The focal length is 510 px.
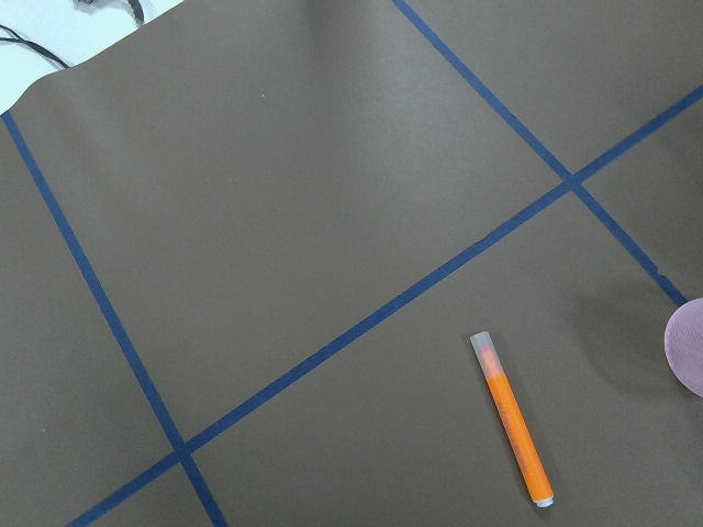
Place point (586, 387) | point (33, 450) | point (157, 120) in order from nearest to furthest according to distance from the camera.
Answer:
point (586, 387)
point (33, 450)
point (157, 120)

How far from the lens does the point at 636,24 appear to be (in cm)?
48.7

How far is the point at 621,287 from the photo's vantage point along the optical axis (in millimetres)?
420

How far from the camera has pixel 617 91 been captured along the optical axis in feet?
1.538

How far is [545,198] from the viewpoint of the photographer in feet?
1.468

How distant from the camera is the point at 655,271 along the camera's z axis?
421 millimetres

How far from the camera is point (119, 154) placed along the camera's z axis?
50.1cm

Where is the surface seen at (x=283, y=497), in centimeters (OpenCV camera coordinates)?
(-5.3, 18.3, 40.1)

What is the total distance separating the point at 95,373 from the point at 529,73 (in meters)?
0.482

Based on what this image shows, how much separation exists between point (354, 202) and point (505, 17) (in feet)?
0.800

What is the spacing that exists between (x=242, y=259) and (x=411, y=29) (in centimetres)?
28.4

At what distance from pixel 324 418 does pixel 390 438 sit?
2.17 inches

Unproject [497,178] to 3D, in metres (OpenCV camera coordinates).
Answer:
(0.130, -0.078, 0.457)

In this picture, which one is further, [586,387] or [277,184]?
[277,184]

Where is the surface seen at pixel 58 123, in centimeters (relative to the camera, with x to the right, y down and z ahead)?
(-29.8, -14.5, 51.8)

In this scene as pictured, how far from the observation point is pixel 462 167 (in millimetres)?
463

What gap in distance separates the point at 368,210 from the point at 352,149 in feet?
0.207

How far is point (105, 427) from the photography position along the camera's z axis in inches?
16.88

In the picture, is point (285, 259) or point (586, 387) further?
point (285, 259)

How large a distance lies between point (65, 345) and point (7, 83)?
43.0 cm

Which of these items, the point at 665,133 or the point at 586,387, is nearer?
the point at 586,387

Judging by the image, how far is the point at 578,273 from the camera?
0.427m

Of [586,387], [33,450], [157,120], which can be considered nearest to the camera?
[586,387]
